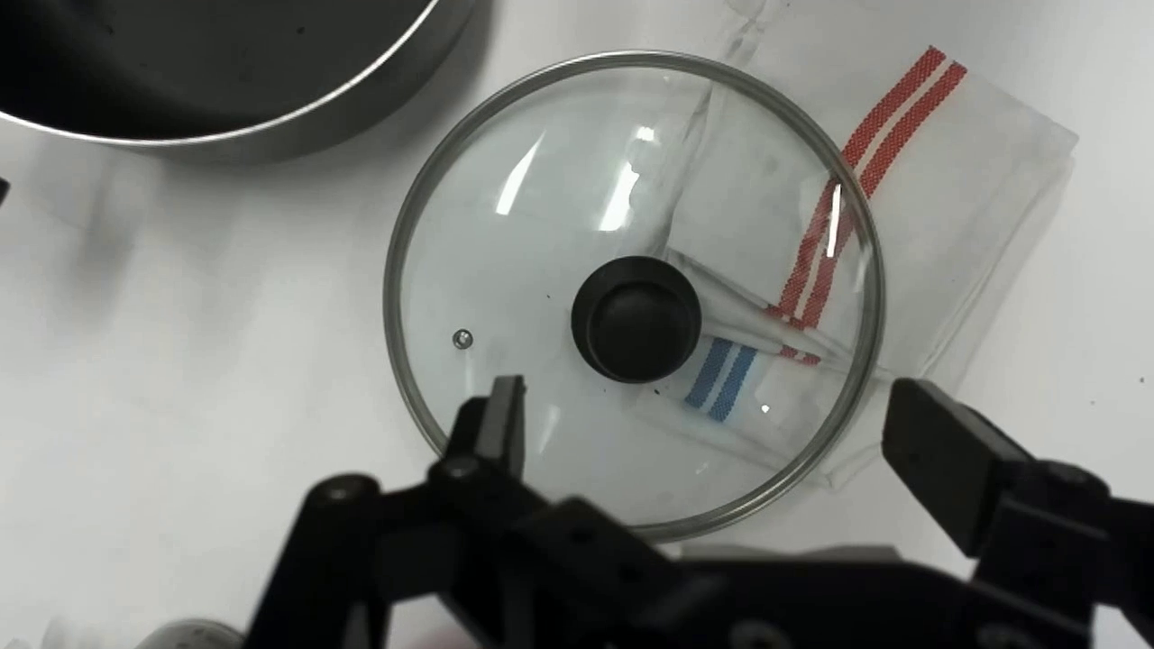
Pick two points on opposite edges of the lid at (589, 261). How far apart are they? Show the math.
True size ~ 25.1 cm
Edges: (412, 187), (867, 377)
Size in the image = sqrt((867 - 412)**2 + (377 - 187)**2) = 493 px
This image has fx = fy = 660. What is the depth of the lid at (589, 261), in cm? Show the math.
Depth = focal length * true size / size in the image = 660 * 25.1 / 493 = 33.6 cm
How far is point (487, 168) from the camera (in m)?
0.346
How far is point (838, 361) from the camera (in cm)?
34.6
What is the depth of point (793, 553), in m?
0.380
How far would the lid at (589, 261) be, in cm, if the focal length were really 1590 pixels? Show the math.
Depth = focal length * true size / size in the image = 1590 * 25.1 / 493 = 81.0 cm
